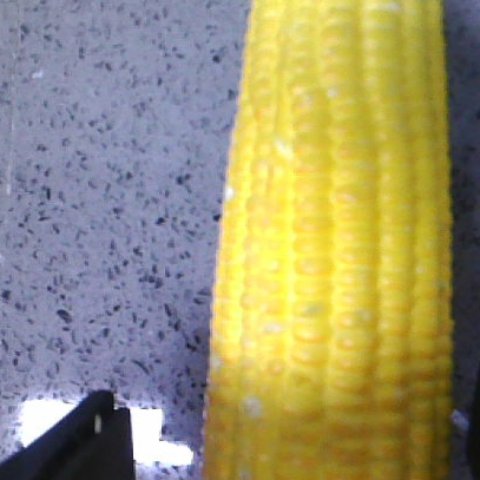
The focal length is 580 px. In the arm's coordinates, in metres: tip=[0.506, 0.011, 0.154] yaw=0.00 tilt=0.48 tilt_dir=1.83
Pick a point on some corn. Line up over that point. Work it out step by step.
Corn: at (331, 295)
Spot straight below the gripper: (301, 428)
Error right in the image: about 0.009 m
Error up in the image: about 0.026 m
Image right, in the arm's axes = (cos(yaw), sin(yaw)) = (cos(0.00), sin(0.00)) = (1.000, 0.000)
Image up, in the arm's axes = (-sin(yaw), cos(yaw)) = (0.000, 1.000)
Move = error right * image right + error up * image up = 0.009 * (1.000, 0.000) + 0.026 * (0.000, 1.000) = (0.009, 0.026) m
Target = tip + move = (0.506, 0.011) + (0.009, 0.026) = (0.515, 0.037) m
Length of the move = sqrt(0.009^2 + 0.026^2) = 0.028 m
Lined up to begin with (within 0.02 m)? 0.028 >= 0.02, so no
